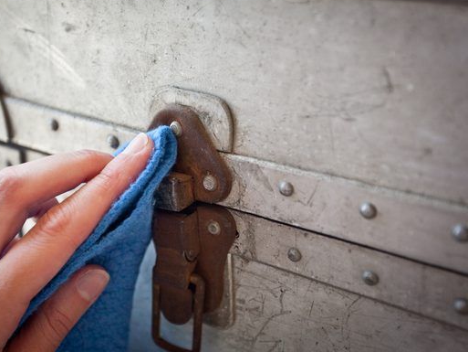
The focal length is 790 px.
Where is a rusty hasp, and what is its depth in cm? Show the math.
Position in the image: (196, 154)
Edges: (170, 105), (220, 199)
Size in pixels = sqrt((220 - 170)^2 + (199 - 105)^2) = 106 px
True size ≈ 5.5 cm
Distance from the camera = focal length * true size / size in pixels = 790 * 5.5 / 106 = 41.0 cm
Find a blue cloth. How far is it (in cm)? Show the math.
Position in the image: (115, 256)
Edges: (78, 349), (166, 126)
Size in pixels = sqrt((166 - 78)^2 + (349 - 126)^2) = 240 px
True size ≈ 12.5 cm
Distance from the camera = focal length * true size / size in pixels = 790 * 12.5 / 240 = 41.1 cm
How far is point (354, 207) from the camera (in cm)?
36.9
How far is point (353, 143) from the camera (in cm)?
36.1
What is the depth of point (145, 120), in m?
0.428
